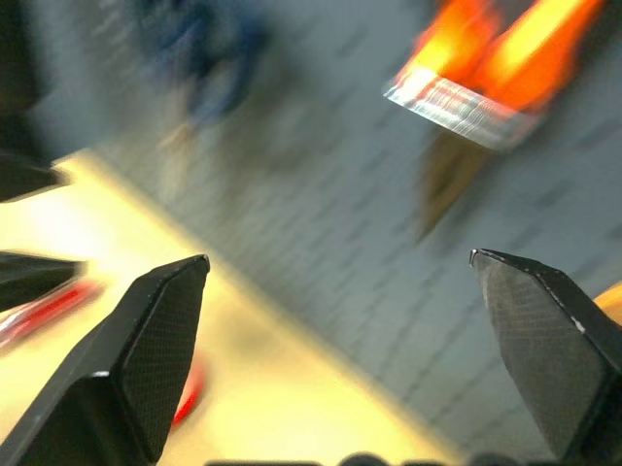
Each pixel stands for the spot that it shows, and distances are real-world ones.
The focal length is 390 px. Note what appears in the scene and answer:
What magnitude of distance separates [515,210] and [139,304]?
14.2 centimetres

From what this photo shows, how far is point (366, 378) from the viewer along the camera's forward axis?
0.995 feet

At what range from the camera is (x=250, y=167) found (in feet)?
0.82

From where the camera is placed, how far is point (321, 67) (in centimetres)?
17.5

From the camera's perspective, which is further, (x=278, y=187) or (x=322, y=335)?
(x=322, y=335)

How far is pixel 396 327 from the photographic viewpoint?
24.7cm

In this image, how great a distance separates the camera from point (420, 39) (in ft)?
0.46

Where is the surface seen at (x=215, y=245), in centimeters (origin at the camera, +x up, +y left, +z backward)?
(-1.1, 8.5, -35.5)

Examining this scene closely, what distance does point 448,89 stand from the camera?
0.450ft

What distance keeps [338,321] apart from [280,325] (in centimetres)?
7.8

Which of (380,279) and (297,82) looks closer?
(297,82)

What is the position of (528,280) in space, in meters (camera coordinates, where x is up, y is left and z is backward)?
(-0.010, -0.047, -0.081)

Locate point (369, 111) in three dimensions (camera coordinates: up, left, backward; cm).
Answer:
(5.5, -2.8, -17.1)

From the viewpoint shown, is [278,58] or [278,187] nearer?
[278,58]

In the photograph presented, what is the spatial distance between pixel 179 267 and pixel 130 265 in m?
0.33

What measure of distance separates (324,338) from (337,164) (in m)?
0.17

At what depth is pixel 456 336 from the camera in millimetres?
216

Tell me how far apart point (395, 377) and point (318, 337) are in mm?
70

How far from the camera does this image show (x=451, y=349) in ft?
0.74

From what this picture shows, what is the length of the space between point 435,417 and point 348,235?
0.509ft

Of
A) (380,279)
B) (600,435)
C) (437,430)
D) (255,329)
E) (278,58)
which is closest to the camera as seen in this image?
(600,435)

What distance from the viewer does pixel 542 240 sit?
153mm

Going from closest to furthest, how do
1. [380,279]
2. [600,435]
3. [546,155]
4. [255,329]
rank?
[600,435], [546,155], [380,279], [255,329]
